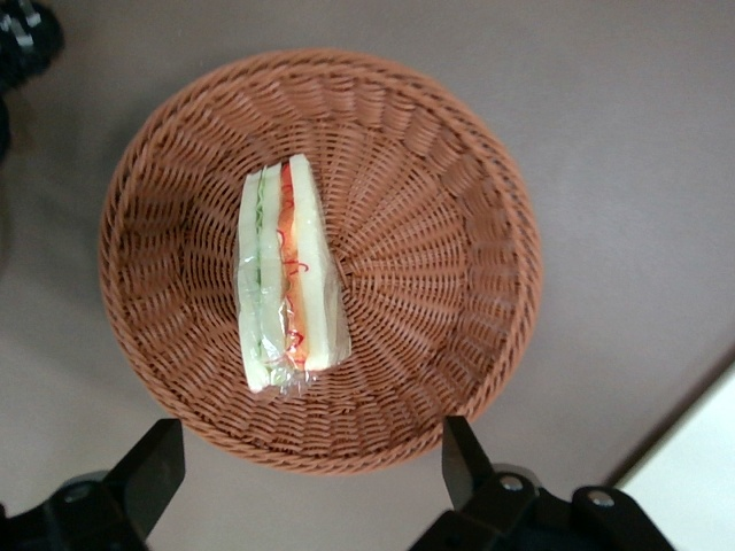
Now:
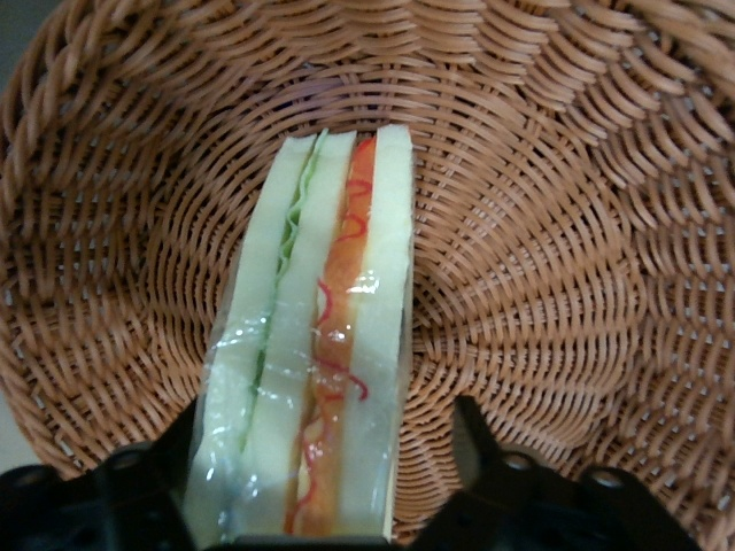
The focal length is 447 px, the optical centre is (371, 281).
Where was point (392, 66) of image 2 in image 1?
[291, 127]
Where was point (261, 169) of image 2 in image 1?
[237, 196]
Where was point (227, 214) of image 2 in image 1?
[225, 226]
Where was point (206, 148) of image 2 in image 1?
[205, 193]
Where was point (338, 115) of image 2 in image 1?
[270, 158]
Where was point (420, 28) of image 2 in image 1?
[297, 107]
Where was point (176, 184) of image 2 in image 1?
[193, 217]
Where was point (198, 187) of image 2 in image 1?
[206, 216]
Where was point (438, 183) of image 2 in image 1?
[331, 179]
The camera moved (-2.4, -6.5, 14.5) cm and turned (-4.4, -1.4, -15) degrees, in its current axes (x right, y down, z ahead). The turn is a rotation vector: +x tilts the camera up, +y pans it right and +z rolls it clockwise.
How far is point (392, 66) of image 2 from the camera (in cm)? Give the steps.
In image 1: (291, 127)
Lens distortion: small
Corrected for the turn = (291, 127) rotated by (4.4, 1.4, 15) degrees = (348, 74)
Parallax in x = 348 - 392 = -44 px
Pixels from centre = 348 - 371 = -23 px
Depth = (focal length * move right - pixels from centre * move ahead) / parallax = (447 * (-2.4) - (-23) * 14.5) / (-44) = (-1072.8 - (-333.5)) / (-44) = -739.3 / (-44) = 16.8 cm
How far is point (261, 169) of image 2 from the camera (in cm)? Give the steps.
In image 1: (237, 196)
Lens distortion: small
Corrected for the turn = (237, 196) rotated by (4.4, 1.4, 15) degrees = (277, 130)
Parallax in y = 130 - 169 = -39 px
Pixels from centre = 130 - 281 = -151 px
Depth = (focal length * move down - pixels from centre * move ahead) / parallax = (447 * (-6.5) - (-151) * 14.5) / (-39) = (-2905.5 - (-2189.5)) / (-39) = -716 / (-39) = 18.4 cm
